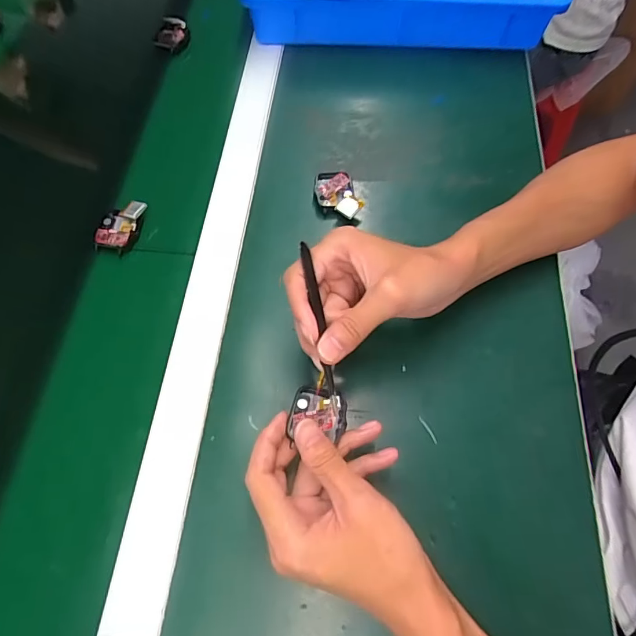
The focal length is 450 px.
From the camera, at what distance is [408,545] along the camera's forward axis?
0.846 feet

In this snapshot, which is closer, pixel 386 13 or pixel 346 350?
pixel 346 350

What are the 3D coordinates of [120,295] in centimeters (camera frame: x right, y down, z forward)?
(-18.5, -2.1, 42.0)

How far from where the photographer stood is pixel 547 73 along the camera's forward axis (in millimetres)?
910

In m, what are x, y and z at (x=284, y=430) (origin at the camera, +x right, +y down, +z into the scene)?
(-0.023, 0.075, 0.299)

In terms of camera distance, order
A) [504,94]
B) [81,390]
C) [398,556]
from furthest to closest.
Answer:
[504,94], [81,390], [398,556]

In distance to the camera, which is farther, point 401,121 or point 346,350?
point 401,121

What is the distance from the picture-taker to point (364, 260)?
309 mm

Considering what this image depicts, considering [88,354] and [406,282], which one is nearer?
[406,282]

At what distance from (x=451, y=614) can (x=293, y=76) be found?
55.1cm

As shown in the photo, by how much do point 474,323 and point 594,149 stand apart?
19.3cm

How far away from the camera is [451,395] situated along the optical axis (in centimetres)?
36.3

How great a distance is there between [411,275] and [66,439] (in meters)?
0.301

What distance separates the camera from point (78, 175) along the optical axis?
109.2cm

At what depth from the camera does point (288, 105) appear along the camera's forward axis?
0.512m

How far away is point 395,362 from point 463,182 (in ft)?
0.713

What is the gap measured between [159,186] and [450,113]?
458 millimetres

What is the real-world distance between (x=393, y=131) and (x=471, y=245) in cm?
22.0

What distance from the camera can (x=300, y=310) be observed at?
0.299 metres

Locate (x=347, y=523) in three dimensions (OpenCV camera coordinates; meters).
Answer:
(0.017, 0.118, 0.257)

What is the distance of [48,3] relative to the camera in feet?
3.663

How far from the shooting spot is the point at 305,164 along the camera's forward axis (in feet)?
1.510

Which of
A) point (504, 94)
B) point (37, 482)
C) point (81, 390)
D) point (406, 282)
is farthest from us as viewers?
point (504, 94)
